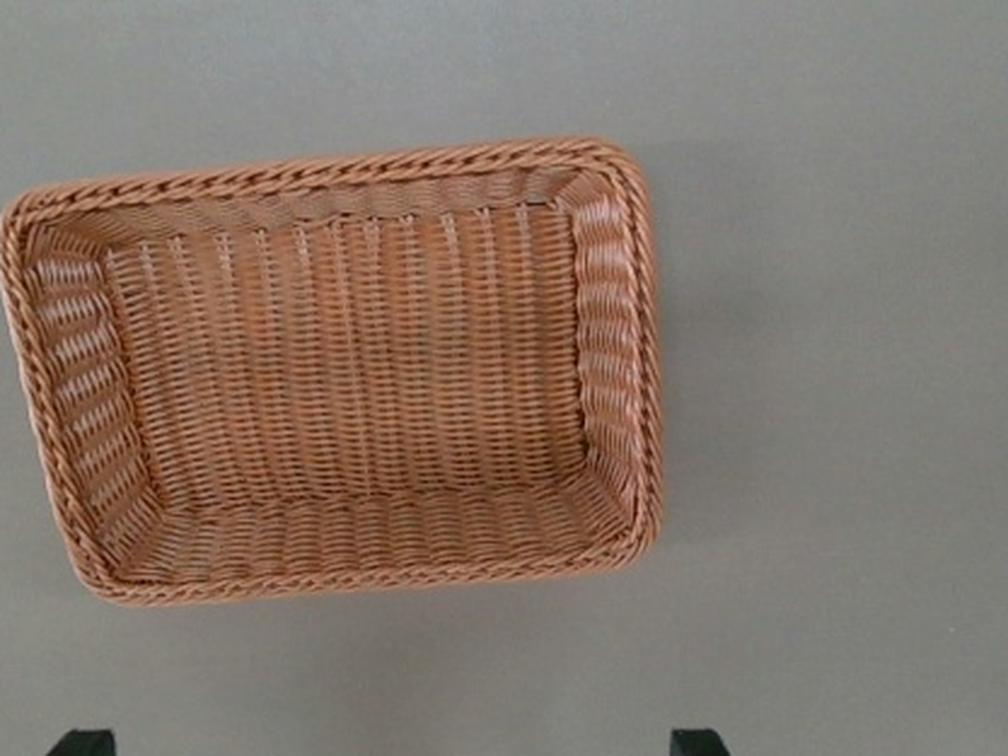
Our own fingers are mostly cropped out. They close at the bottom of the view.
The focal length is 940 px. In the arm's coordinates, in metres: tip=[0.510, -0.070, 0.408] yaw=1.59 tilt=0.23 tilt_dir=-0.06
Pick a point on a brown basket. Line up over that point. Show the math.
Brown basket: pixel (337, 373)
Going straight down, the gripper lands at: (447, 284)
Error right in the image ≈ -0.067 m
Error up in the image ≈ -0.053 m
Image right, in the arm's axes = (cos(yaw), sin(yaw)) = (cos(1.59), sin(1.59)) = (-0.019, 1.000)
Image up, in the arm's axes = (-sin(yaw), cos(yaw)) = (-1.000, -0.019)
Move = error right × image right + error up × image up = -0.067 × (-0.019, 1.000) + (-0.053) × (-1.000, -0.019) = (0.054, -0.066) m
Goal = tip + move = (0.510, -0.070) + (0.054, -0.066) = (0.564, -0.136) m
Length of the move = √(0.054² + (-0.066)²) = 0.085 m
Lined up already (within 0.02 m)? 0.085 ≥ 0.02, so no
